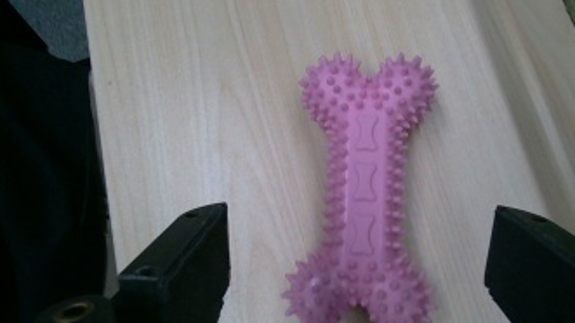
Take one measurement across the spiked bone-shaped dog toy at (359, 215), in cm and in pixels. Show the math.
True span ~ 9.3 cm
Endpoints: (357, 303), (363, 76)
Span in the image = sqrt((363 - 357)**2 + (303 - 76)**2) = 227 px
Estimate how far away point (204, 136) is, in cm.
18.9
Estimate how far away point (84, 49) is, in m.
0.98
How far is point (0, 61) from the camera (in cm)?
29.0
